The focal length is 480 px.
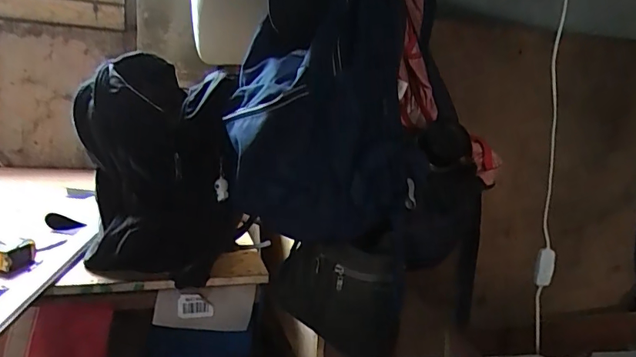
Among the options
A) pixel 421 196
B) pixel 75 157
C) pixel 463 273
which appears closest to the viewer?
pixel 421 196

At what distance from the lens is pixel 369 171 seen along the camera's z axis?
0.587 meters

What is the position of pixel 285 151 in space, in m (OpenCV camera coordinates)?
(-0.045, -0.036, 0.651)

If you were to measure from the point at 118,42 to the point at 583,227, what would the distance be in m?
2.102

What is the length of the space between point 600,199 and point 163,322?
1.009m

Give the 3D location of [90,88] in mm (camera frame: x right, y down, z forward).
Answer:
(-367, -145, 767)

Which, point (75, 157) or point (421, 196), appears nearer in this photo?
point (421, 196)

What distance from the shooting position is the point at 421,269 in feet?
2.950

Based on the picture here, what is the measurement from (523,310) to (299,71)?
2.332ft

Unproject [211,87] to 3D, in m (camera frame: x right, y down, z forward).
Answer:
(-0.197, -0.168, 0.876)

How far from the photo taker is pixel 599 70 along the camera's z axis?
1017 millimetres

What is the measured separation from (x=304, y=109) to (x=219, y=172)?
0.858 ft

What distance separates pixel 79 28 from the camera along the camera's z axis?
6.616 feet

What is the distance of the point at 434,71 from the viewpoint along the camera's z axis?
80.0 cm

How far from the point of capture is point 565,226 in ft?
3.458

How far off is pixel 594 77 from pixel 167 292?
0.968m

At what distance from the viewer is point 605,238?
1184mm

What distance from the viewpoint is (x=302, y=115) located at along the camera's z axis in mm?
612

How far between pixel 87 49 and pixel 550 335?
2041 millimetres

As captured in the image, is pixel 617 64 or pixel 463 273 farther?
pixel 617 64

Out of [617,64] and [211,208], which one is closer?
[211,208]

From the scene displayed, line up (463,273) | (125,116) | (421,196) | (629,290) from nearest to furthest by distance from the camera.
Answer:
(421,196) → (125,116) → (463,273) → (629,290)

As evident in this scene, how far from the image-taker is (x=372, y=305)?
28.48 inches
